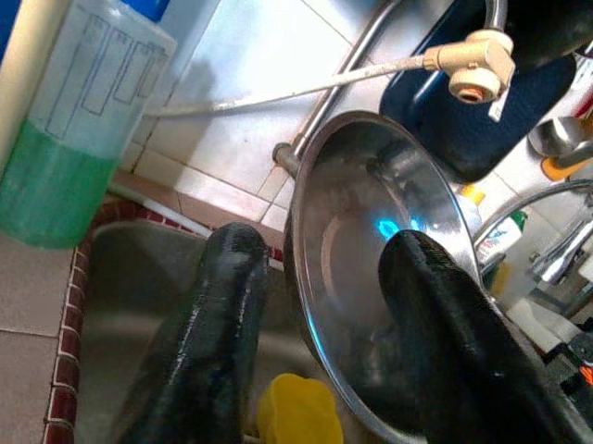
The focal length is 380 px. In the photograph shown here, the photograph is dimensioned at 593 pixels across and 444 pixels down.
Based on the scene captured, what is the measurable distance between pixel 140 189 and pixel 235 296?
394mm

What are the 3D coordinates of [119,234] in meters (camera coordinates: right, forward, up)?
(-0.176, 0.364, -0.011)

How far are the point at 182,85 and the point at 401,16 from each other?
28.8 cm

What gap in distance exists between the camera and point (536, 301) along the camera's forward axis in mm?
860

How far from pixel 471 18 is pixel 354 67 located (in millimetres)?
164

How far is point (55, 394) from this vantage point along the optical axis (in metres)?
0.189

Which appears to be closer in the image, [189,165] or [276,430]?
[276,430]

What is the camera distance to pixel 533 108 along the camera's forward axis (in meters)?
0.565

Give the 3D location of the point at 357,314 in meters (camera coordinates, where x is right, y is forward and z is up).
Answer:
(0.030, 0.192, -0.047)

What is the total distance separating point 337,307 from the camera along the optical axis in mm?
184

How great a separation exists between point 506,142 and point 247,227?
612mm

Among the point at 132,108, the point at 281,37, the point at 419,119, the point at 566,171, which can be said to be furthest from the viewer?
the point at 566,171

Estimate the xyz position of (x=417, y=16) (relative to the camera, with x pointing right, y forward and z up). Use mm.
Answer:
(153, 477, 268)

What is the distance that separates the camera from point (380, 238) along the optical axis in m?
0.226

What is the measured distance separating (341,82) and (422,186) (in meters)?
0.210

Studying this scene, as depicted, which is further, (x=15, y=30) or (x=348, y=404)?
(x=15, y=30)

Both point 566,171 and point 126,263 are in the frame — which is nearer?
point 126,263

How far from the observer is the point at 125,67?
22.1 centimetres

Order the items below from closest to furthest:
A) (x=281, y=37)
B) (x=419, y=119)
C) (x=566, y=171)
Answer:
(x=281, y=37) < (x=419, y=119) < (x=566, y=171)

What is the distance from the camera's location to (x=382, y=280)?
0.101m

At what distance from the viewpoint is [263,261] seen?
0.091 meters

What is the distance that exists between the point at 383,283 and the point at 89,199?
0.788ft

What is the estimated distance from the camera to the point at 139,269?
40.3 cm
